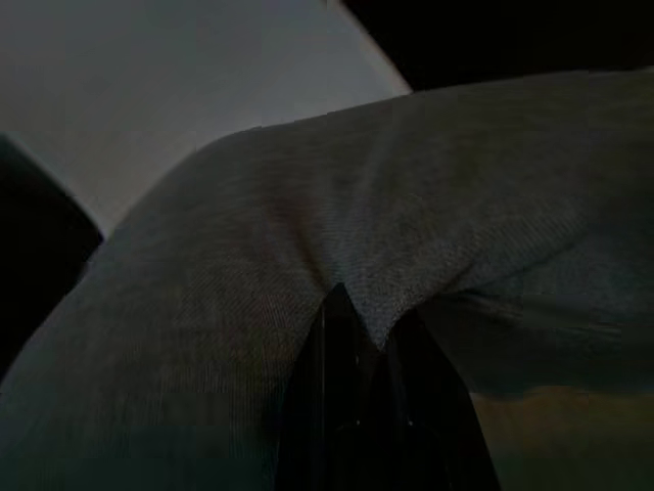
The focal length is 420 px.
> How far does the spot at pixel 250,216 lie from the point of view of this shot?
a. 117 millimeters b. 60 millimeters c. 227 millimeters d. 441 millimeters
a.
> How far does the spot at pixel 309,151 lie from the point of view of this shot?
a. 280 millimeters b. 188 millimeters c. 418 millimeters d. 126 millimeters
d.
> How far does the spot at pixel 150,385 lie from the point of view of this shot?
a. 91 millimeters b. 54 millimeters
a.
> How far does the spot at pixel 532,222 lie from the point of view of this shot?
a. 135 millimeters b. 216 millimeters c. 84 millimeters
c.
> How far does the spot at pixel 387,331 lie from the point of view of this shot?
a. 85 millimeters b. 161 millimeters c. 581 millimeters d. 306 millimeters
a.
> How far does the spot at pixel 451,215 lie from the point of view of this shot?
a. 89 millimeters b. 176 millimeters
a.
